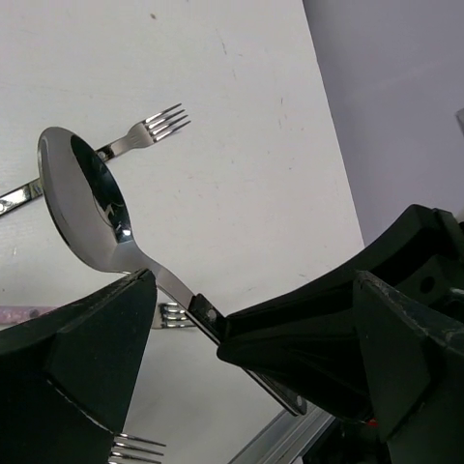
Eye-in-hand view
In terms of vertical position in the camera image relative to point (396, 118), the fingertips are further down.
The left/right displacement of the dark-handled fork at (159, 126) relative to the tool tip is 11 cm left.
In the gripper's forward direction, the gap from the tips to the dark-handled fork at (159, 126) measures 25 cm.
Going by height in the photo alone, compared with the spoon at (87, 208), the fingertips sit lower.
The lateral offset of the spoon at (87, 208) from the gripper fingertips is 7 cm left.
